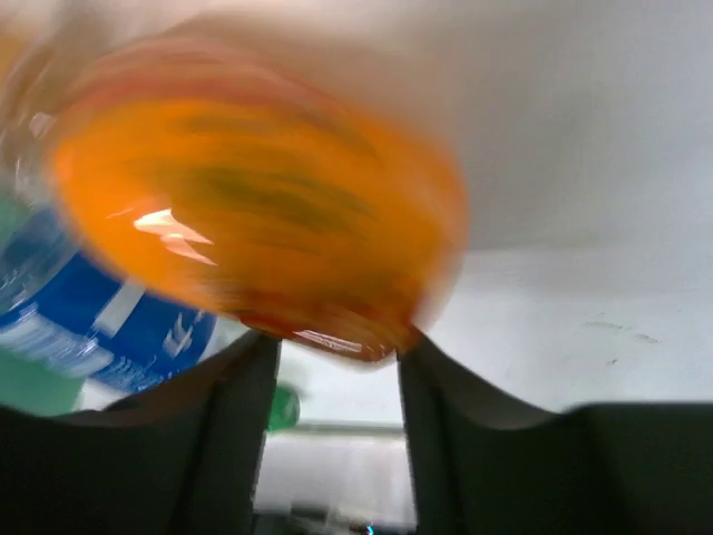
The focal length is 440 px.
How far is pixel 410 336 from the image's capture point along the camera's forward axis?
123 millimetres

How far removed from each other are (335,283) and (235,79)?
0.06 metres

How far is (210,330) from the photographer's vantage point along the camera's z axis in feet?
0.63

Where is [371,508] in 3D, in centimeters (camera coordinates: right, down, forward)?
(1.9, 30.4, 56.2)

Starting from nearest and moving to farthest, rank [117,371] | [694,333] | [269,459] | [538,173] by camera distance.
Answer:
[269,459] < [538,173] < [117,371] < [694,333]

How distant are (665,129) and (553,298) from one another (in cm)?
8.1

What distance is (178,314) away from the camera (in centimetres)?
17.4

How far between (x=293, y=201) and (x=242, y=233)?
0.01 meters

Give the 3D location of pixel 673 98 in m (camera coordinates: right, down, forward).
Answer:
(0.078, -0.043, 0.106)

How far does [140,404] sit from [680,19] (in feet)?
0.43

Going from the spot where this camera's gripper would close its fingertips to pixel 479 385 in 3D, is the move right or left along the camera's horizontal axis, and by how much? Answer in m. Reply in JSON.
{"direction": "right", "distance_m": 0.031}

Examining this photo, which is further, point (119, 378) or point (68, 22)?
point (119, 378)

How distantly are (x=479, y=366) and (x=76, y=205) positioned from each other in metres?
0.20

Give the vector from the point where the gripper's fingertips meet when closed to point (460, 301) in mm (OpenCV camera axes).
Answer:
(51, -5, 41)

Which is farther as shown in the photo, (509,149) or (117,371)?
(117,371)

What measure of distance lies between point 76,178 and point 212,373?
6.0 cm

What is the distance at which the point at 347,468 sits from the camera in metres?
0.43

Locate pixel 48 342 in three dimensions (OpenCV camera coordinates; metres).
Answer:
(-0.103, 0.023, 0.145)

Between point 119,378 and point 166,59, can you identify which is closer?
point 166,59

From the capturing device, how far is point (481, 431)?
0.137 ft

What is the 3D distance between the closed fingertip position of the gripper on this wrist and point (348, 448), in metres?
0.28

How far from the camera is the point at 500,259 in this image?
16.3cm

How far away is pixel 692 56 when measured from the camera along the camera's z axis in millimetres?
98

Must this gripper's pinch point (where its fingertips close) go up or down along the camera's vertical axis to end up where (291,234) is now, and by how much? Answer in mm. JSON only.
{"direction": "up", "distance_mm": 26}

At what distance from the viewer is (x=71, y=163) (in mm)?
106

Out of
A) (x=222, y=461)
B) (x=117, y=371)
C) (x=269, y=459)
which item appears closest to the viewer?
(x=222, y=461)

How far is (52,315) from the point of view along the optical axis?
5.54 inches
